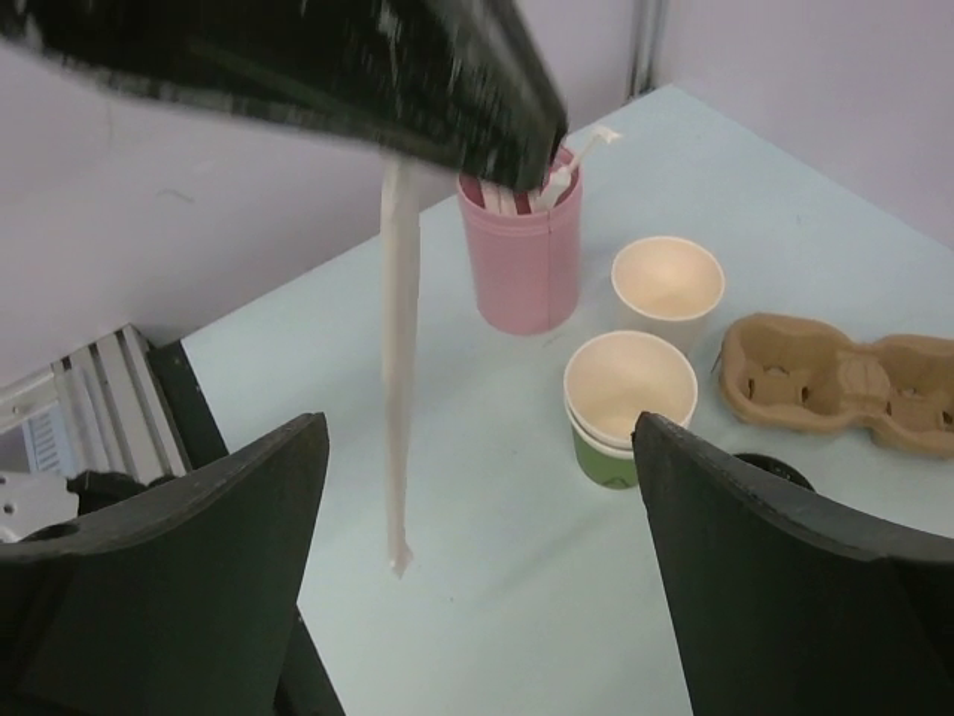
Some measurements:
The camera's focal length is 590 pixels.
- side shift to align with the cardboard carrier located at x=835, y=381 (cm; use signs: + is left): -28
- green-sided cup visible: Yes
